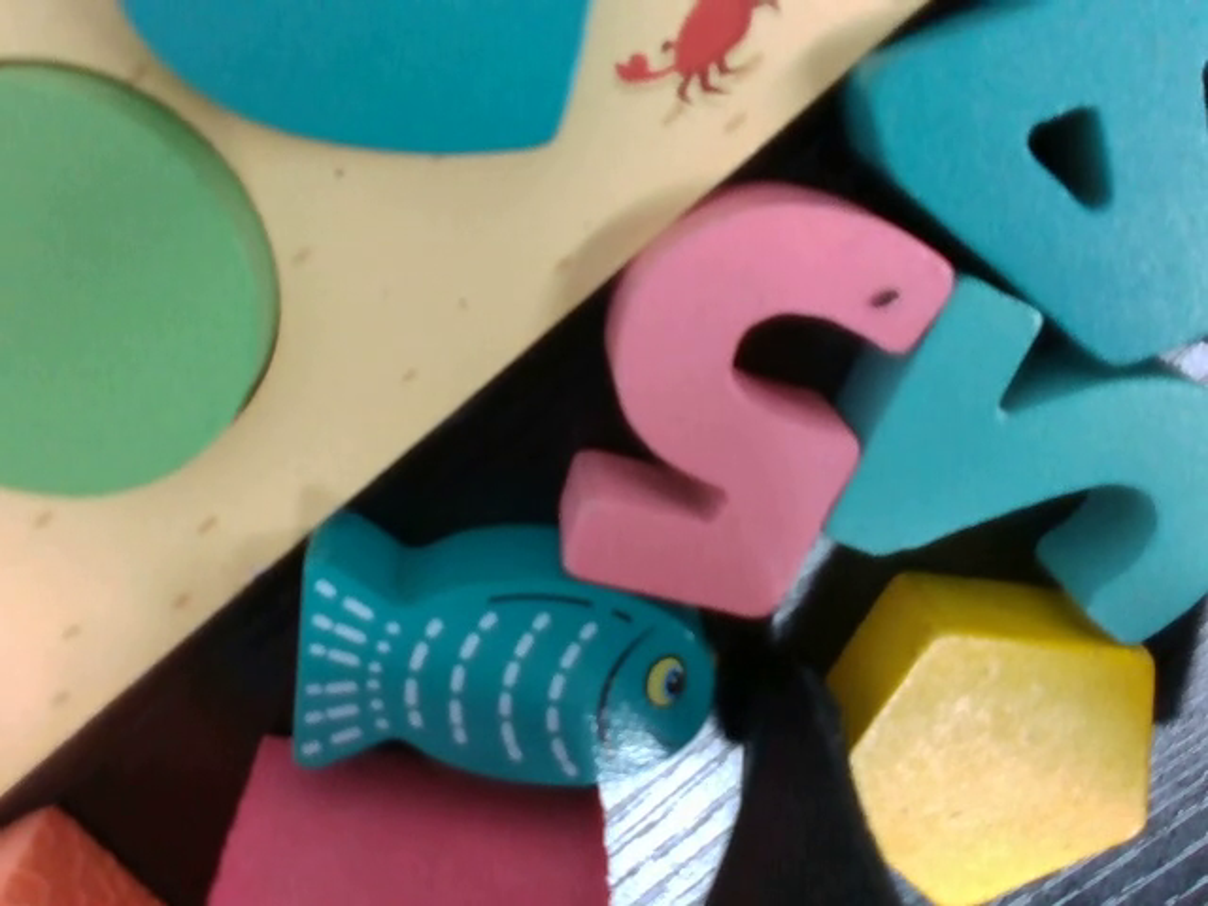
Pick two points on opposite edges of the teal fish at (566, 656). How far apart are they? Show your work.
Actual span ≈ 3.8 cm
Opposite edges: (300, 637), (714, 668)
Span in the image = √((714 - 300)² + (668 - 637)²) = 415 px
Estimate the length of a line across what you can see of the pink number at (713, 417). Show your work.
Actual span ≈ 3.9 cm
Opposite edges: (621, 587), (833, 198)
Span in the image = √((833 - 621)² + (587 - 198)²) = 443 px
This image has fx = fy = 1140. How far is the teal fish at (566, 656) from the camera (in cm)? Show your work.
Depth = focal length × actual span / span in the image = 1140 × 3.8 / 415 = 10.4 cm
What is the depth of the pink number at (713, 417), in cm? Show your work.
Depth = focal length × actual span / span in the image = 1140 × 3.9 / 443 = 10.0 cm
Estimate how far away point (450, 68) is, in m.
0.085
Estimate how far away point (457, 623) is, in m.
0.104
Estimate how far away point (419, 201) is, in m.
0.094
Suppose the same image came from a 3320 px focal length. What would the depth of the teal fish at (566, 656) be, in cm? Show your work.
Depth = focal length × actual span / span in the image = 3320 × 3.8 / 415 = 30.4 cm
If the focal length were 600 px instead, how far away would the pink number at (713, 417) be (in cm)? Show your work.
Depth = focal length × actual span / span in the image = 600 × 3.9 / 443 = 5.3 cm
